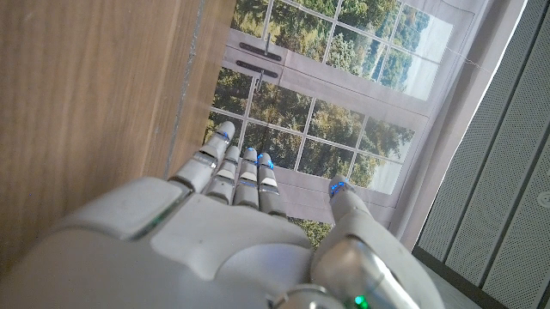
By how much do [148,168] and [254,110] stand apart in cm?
38.2

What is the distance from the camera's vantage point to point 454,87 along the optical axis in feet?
2.220

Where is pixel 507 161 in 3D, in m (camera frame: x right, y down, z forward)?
(1.266, 0.003, 1.065)

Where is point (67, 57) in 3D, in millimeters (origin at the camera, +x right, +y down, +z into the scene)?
(-128, -58, 117)

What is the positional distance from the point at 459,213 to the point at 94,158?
1.680 meters

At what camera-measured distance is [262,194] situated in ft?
0.413

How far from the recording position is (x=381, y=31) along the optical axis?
608mm

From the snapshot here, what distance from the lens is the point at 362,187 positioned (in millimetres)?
707

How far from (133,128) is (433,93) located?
85.8 centimetres

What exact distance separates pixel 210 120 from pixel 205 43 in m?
0.243

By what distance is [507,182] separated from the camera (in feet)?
3.425

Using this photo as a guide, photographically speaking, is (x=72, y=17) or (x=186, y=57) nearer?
(x=72, y=17)

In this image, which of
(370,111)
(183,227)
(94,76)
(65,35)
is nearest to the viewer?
(183,227)

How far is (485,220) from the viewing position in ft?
3.547

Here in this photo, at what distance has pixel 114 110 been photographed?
16.8 centimetres

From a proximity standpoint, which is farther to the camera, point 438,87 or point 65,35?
point 438,87

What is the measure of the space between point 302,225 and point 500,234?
1144 mm

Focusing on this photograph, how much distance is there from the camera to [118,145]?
0.185 m

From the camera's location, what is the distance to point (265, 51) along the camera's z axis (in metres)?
0.568

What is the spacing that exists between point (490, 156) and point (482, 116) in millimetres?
247

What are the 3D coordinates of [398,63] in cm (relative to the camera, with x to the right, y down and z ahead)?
(39.6, -29.8, 63.6)

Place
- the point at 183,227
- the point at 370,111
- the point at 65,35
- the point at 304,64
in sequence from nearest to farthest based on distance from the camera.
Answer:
the point at 183,227, the point at 65,35, the point at 304,64, the point at 370,111

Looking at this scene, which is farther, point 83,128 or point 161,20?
point 161,20
